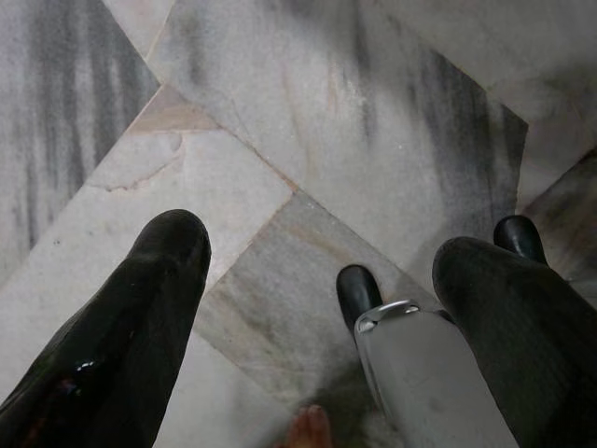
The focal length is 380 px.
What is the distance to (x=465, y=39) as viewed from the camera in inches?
24.55

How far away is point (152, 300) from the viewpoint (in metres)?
0.066

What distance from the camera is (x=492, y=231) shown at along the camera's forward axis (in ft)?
2.093

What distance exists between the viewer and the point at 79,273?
677 millimetres

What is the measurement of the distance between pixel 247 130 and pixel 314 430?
1.641 ft

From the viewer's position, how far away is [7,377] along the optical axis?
69.7 cm

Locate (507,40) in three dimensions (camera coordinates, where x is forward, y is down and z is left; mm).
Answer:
(620, -302, -338)

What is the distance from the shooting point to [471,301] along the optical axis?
0.087m

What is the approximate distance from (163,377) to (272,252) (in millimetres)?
581

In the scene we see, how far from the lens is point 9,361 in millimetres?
695

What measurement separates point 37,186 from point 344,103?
1.851 ft

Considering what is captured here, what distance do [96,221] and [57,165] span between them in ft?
0.404

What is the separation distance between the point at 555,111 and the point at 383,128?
28.2 centimetres

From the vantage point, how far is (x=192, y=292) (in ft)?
0.298

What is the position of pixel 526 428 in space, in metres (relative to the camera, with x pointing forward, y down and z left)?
(0.069, 0.038, -0.041)

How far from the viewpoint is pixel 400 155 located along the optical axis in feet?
2.088

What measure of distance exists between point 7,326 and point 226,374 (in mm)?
414

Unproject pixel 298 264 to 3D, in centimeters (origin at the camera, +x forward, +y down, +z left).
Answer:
(65.1, 6.9, 0.6)
